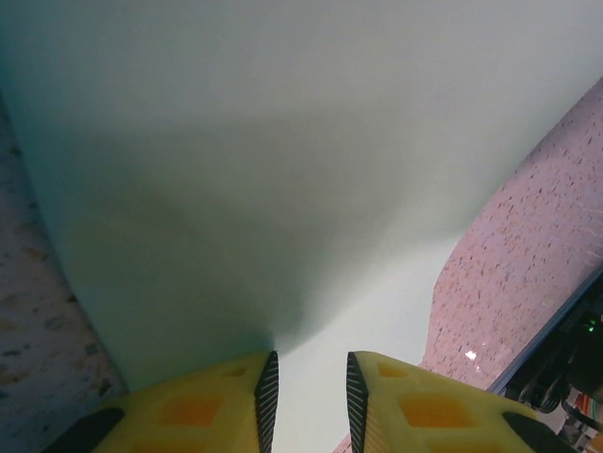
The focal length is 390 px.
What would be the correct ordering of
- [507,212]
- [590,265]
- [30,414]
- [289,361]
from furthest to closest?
1. [590,265]
2. [507,212]
3. [289,361]
4. [30,414]

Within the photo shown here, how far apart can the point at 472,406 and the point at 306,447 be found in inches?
3.03

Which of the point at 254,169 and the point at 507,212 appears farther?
the point at 507,212

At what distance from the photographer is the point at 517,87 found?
118 millimetres

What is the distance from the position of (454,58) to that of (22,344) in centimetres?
10.3

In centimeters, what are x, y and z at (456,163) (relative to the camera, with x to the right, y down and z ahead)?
(4.5, -1.8, 11.2)

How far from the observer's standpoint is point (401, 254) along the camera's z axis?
0.112 metres

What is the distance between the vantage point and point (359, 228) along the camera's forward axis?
0.094 meters

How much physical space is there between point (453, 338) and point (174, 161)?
15.3 cm

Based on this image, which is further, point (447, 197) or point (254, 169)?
point (447, 197)

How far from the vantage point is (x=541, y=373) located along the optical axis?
11.96 inches

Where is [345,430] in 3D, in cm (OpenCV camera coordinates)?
(1.6, 7.2, 13.6)

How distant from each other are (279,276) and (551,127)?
13.1cm

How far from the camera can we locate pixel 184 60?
0.178 feet

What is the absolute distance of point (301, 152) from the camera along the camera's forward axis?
74 mm

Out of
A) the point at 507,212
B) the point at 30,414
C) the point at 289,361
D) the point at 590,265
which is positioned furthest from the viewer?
the point at 590,265

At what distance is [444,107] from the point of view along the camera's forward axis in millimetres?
98

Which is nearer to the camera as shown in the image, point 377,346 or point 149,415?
point 149,415

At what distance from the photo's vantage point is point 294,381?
0.340 ft

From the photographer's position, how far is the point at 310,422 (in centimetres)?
11.7

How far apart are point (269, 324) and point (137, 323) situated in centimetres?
3.0

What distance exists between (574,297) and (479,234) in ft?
0.817

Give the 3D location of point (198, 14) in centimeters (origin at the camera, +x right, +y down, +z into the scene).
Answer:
(-1.4, -2.9, 5.3)
